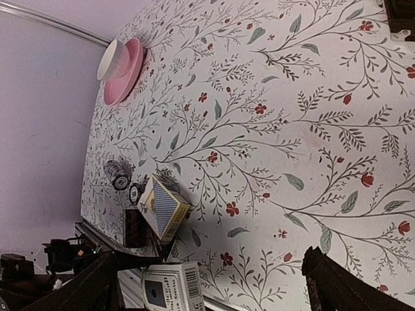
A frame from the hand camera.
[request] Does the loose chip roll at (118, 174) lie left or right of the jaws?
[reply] left
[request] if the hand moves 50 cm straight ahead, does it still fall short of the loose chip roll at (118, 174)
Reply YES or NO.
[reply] NO
